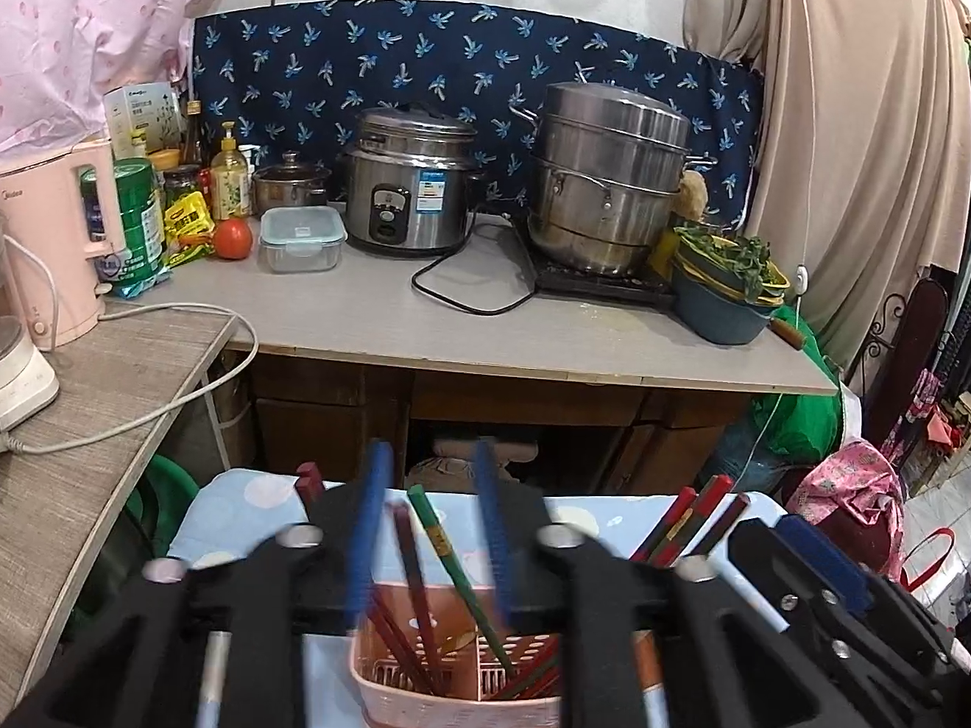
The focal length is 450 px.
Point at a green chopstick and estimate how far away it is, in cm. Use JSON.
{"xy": [436, 535], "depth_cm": 18.8}
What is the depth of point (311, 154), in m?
1.038
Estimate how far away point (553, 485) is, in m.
1.118
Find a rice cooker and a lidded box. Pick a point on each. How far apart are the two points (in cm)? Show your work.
Rice cooker: at (406, 185), depth: about 75.3 cm
Lidded box: at (302, 237), depth: about 71.3 cm
Gap across the image: about 19.5 cm
Depth gap = 75.3 - 71.3 = 4.0 cm
Distance = sqrt(gap across the image^2 + depth gap^2) = sqrt(19.5^2 + 4.0^2) = 19.9 cm
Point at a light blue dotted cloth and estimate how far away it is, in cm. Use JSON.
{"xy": [237, 502], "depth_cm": 39.3}
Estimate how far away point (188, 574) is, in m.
0.062
